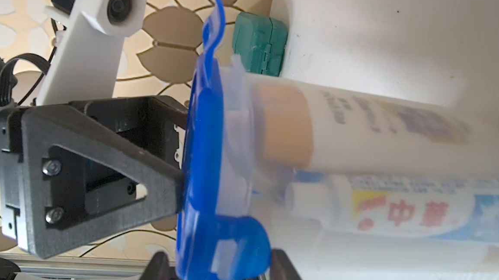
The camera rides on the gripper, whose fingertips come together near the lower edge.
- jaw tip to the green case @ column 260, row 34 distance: 34.9 centimeters.
